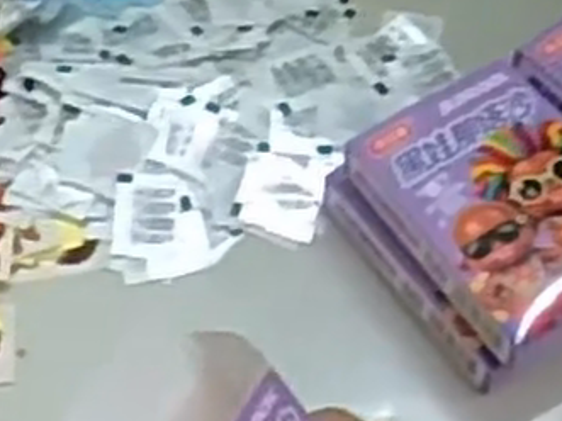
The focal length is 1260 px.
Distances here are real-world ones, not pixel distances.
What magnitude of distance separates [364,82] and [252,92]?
4.5 centimetres

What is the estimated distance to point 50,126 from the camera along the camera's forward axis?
1.563 ft

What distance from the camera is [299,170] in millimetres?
480

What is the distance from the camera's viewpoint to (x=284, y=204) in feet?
1.554

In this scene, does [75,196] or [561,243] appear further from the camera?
[75,196]

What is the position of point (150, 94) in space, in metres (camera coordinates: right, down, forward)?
(-0.050, -0.045, 0.483)

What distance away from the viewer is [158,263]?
1.513ft

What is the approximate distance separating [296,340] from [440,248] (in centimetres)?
6.5

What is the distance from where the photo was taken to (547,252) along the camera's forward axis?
41.6 cm

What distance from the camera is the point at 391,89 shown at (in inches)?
19.77

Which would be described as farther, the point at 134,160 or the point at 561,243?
the point at 134,160

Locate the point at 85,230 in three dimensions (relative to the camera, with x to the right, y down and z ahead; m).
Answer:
(-0.072, 0.007, 0.464)

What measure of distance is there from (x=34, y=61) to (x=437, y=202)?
0.562 ft

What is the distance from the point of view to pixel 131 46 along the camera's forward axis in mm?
496

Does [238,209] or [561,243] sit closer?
[561,243]

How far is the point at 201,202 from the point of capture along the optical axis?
0.470 meters

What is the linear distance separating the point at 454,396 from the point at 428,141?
8.6 centimetres

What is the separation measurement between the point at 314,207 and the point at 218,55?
7.4cm

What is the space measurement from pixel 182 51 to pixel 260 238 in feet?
0.273

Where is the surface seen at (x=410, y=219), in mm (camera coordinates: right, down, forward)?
(42, 3, 428)

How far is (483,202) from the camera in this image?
425mm
